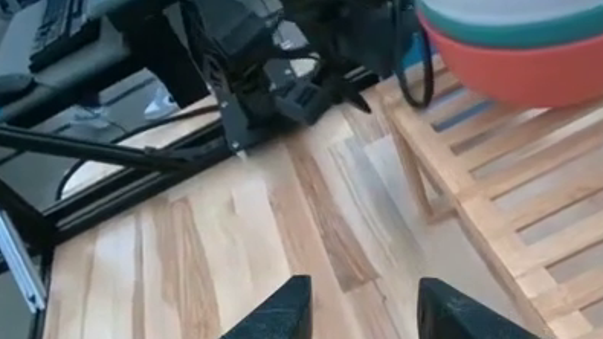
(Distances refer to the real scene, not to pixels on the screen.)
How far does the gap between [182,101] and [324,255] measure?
59.6 centimetres

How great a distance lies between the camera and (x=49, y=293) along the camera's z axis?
646 mm

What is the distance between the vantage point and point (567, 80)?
271 mm

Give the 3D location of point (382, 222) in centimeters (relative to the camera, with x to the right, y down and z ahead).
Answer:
(8.6, 5.6, 52.1)

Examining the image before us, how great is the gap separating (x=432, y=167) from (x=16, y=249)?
0.574 m

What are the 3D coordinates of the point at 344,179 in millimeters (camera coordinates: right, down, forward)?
(51, 13, 586)

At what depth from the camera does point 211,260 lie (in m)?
0.579

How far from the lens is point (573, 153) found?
28.2 centimetres

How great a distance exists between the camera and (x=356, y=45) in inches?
17.67

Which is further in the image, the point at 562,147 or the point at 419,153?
the point at 419,153

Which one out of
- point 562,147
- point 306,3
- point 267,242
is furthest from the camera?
point 267,242

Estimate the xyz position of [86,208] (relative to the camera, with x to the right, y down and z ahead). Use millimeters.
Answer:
(-311, 58, 726)

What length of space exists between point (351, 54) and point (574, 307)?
30.4 cm

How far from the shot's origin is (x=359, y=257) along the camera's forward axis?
0.501 m

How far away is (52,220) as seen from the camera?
2.370 feet

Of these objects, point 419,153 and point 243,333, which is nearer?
point 243,333

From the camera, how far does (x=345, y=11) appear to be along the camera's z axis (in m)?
0.436

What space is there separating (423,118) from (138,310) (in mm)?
402

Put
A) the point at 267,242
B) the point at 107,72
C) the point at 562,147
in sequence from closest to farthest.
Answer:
the point at 562,147 < the point at 267,242 < the point at 107,72

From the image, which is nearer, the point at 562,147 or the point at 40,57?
the point at 562,147

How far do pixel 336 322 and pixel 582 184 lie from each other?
0.872 ft

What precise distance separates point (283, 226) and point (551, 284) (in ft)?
1.208

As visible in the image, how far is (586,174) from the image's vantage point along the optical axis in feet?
0.877
